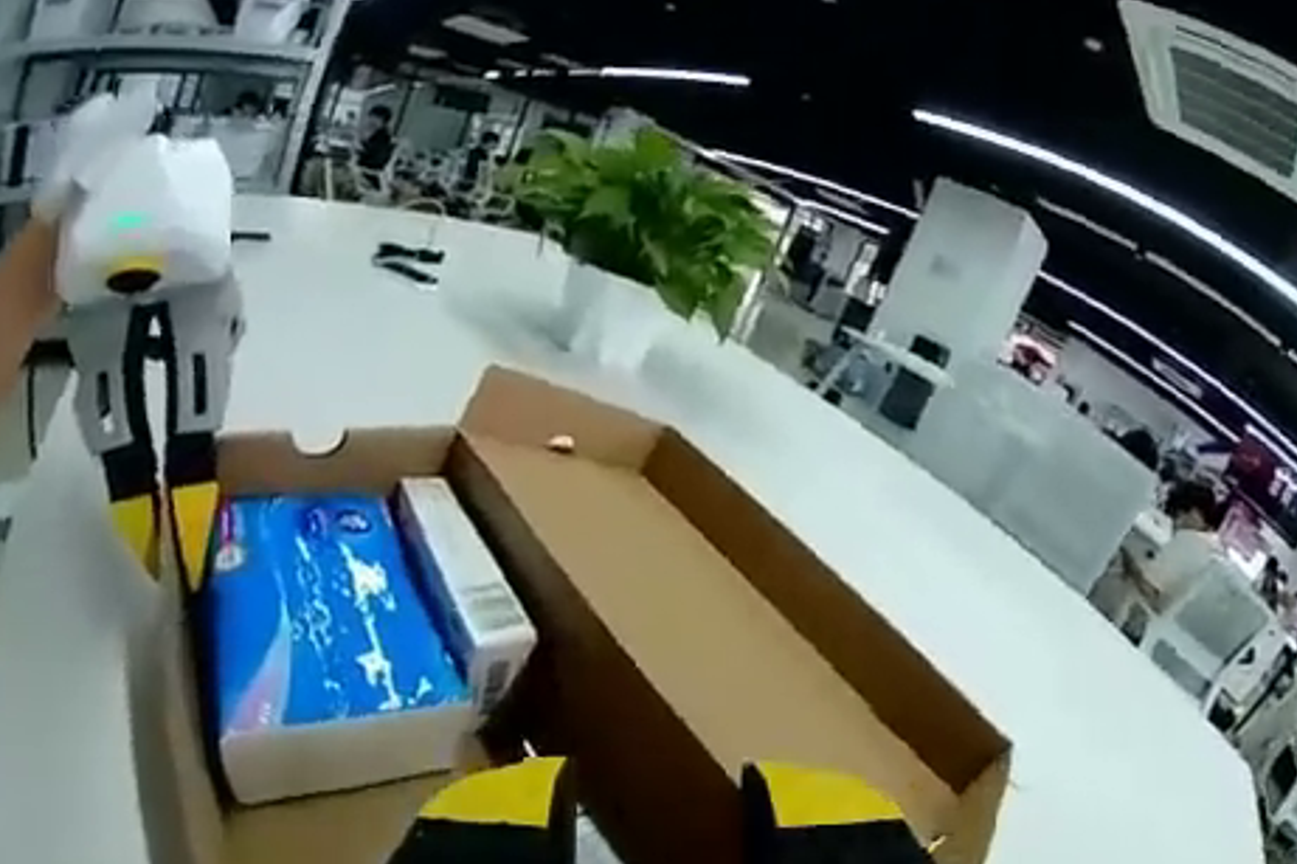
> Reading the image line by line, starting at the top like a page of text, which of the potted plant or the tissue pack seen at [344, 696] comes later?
the tissue pack
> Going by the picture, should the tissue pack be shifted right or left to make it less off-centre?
right
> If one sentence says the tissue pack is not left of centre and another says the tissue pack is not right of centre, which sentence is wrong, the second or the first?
the first
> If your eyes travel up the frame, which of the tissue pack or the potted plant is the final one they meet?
the potted plant
